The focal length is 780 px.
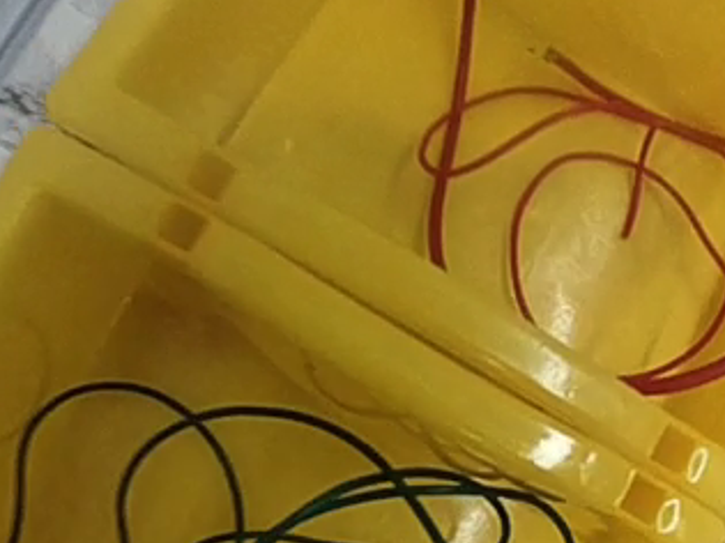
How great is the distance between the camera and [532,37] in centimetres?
21.2

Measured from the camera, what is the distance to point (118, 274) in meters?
0.17

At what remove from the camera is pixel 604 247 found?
0.21 meters

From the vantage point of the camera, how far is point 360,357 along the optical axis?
0.403 ft

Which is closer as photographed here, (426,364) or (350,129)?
(426,364)

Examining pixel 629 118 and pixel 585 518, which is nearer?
pixel 585 518

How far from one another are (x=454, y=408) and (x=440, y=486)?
6.7 cm

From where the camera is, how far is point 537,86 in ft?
0.70

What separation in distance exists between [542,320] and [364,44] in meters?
0.09

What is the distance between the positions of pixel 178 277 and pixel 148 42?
43 mm

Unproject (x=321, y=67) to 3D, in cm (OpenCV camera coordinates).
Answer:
(-1.1, -5.7, 21.1)

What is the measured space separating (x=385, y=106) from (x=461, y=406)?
11.1cm

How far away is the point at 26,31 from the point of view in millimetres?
220

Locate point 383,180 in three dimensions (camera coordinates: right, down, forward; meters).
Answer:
(0.005, -0.024, 0.206)

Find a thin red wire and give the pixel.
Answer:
[638,192]

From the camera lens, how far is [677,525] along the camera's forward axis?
12.0 centimetres

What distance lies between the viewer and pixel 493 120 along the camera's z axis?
21.1cm

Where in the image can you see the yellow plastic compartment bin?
(397,325)

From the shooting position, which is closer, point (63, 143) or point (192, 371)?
point (63, 143)
